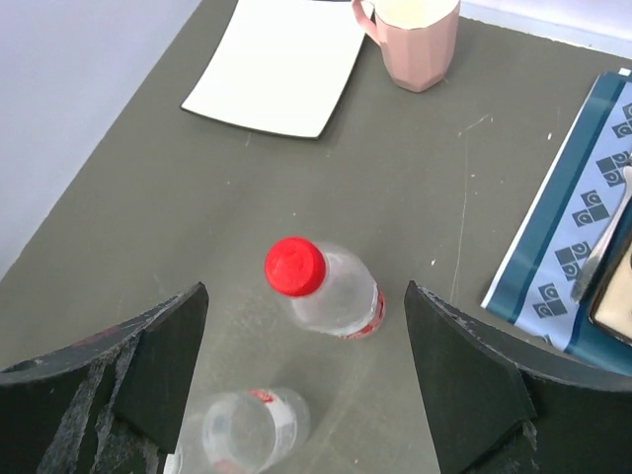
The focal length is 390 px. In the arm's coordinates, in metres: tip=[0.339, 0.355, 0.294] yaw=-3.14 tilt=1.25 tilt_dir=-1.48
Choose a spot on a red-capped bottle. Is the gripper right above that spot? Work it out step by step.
Red-capped bottle: pixel (330, 293)
Where the gripper would land: (378, 352)
Offset right in the image ≈ -0.009 m
Offset up in the image ≈ 0.018 m
Image right, in the arm's axes = (cos(yaw), sin(yaw)) = (cos(-3.14), sin(-3.14)) = (-1.000, -0.002)
Image up, in the arm's axes = (-sin(yaw), cos(yaw)) = (0.002, -1.000)
Move = offset right × image right + offset up × image up = -0.009 × (-1.000, -0.002) + 0.018 × (0.002, -1.000) = (0.009, -0.018) m
Goal = tip + move = (0.339, 0.355) + (0.009, -0.018) = (0.348, 0.337) m
Length of the move = √(0.009² + (-0.018)²) = 0.02012 m
Lined up (within 0.02 m)? 0.02012 ≥ 0.02, so no
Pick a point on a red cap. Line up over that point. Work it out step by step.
Red cap: pixel (294, 267)
Where the gripper would land: (378, 352)
Offset right in the image ≈ -0.019 m
Offset up in the image ≈ 0.024 m
Image right, in the arm's axes = (cos(yaw), sin(yaw)) = (cos(-3.14), sin(-3.14)) = (-1.000, -0.002)
Image up, in the arm's axes = (-sin(yaw), cos(yaw)) = (0.002, -1.000)
Move = offset right × image right + offset up × image up = -0.019 × (-1.000, -0.002) + 0.024 × (0.002, -1.000) = (0.019, -0.024) m
Goal = tip + move = (0.339, 0.355) + (0.019, -0.024) = (0.358, 0.331) m
Length of the move = √(0.019² + (-0.024)²) = 0.031 m
Lined up before moving (within 0.02 m)? 0.031 ≥ 0.02, so no
